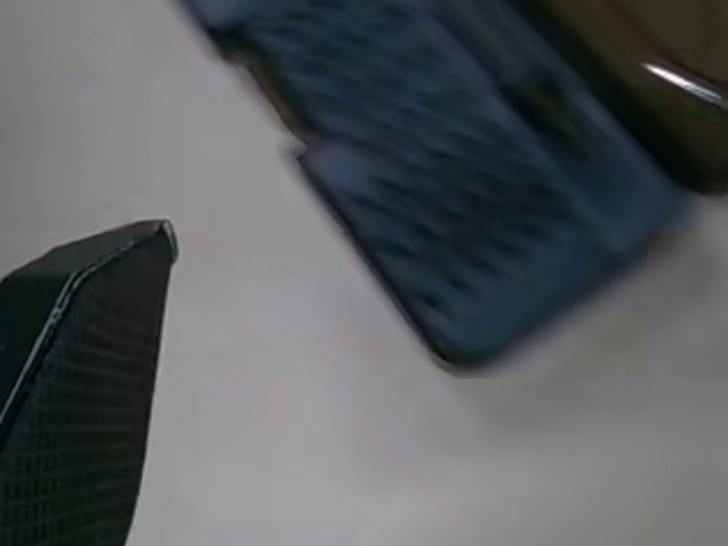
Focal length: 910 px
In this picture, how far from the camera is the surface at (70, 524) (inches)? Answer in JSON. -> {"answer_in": 2.8}
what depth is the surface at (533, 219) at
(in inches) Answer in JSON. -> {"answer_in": 9.2}
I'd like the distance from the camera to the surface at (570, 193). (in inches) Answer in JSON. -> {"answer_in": 9.3}
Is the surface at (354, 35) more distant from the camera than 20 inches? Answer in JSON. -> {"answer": false}
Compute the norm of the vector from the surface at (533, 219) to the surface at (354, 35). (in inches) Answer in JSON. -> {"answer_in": 3.0}
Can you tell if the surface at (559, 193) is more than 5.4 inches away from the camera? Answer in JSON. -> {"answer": true}
